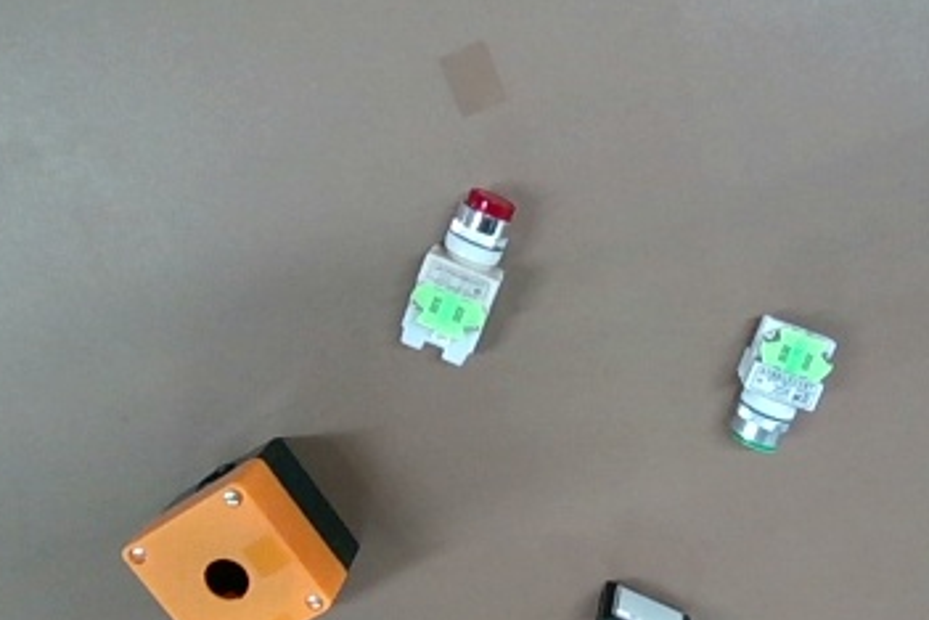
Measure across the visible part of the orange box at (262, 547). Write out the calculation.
Physical size ≈ 9.1 cm
Edge pixels: (170, 614), (327, 502)
Size in pixels = sqrt((327 - 170)^2 + (614 - 502)^2) = 193 px
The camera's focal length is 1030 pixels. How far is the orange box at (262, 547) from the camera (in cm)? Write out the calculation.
Distance from the camera = focal length * physical size / size in pixels = 1030 * 9.1 / 193 = 48.6 cm
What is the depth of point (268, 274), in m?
0.509
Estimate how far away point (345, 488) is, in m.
0.541
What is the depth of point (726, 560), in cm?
55.3
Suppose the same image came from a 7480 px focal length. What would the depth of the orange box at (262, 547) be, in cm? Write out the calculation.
Distance from the camera = focal length * physical size / size in pixels = 7480 * 9.1 / 193 = 352.7 cm
